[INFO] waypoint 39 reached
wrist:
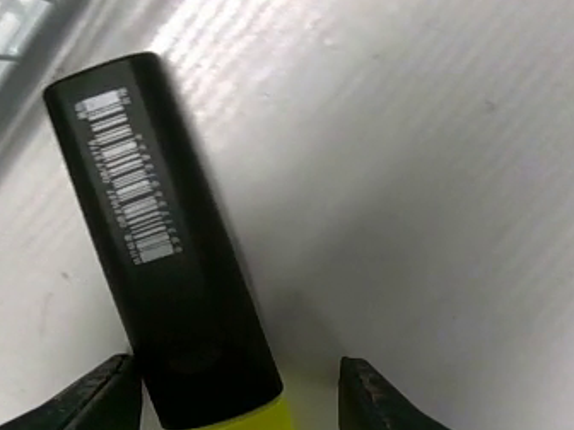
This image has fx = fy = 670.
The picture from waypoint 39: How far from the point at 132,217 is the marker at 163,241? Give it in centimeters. Roughly 0.7 centimetres in a straight line.
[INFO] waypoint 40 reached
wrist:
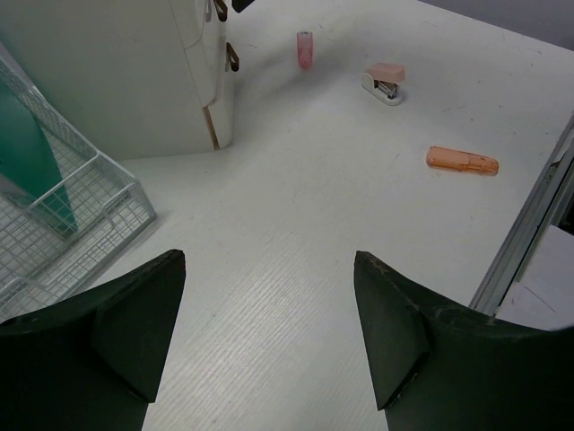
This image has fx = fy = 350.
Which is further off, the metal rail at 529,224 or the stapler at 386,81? The more distant is the stapler.
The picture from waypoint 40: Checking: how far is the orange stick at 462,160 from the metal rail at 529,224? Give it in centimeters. Roughly 10.5 centimetres.
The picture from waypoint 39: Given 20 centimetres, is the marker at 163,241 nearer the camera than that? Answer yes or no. yes
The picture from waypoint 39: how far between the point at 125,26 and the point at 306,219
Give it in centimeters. Just about 5.3 centimetres.
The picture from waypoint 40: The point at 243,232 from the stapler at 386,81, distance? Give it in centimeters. About 29.0 centimetres, straight-line.
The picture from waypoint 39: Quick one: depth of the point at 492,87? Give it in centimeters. 13.8 centimetres.
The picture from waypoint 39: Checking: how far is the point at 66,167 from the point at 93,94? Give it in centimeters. It's about 2.1 centimetres.
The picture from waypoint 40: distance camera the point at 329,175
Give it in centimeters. The camera is 44.8 centimetres from the point at 329,175.
